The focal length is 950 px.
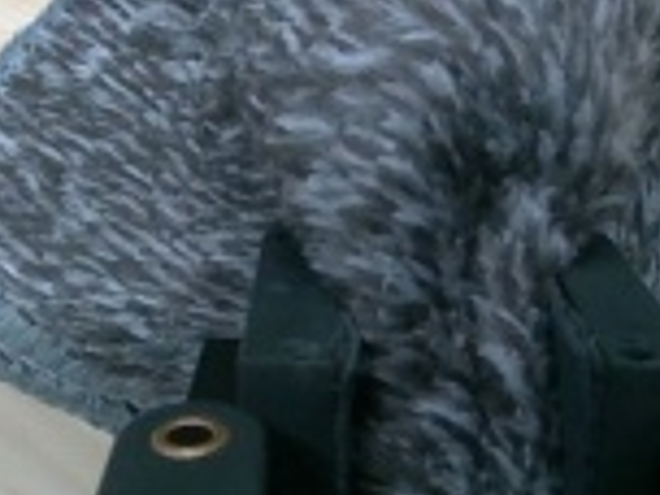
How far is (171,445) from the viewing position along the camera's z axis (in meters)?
0.073

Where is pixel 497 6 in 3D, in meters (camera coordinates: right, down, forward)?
(0.016, -0.023, 0.091)

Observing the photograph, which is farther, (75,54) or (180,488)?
(75,54)

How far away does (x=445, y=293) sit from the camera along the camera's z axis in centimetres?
8.7

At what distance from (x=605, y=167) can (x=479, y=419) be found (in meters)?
0.029

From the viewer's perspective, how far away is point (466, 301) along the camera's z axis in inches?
3.43

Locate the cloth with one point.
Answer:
(405, 49)

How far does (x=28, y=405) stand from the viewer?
0.563ft

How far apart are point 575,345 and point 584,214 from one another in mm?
18

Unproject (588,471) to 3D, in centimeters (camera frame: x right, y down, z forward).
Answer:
(2.1, 1.8, 7.7)

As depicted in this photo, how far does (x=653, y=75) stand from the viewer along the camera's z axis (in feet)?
0.347

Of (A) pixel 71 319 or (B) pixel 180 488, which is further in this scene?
(A) pixel 71 319

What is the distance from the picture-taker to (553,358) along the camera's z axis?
0.085m

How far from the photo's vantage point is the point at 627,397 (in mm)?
74

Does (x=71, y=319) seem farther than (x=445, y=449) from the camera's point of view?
Yes

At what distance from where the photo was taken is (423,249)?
3.40 inches
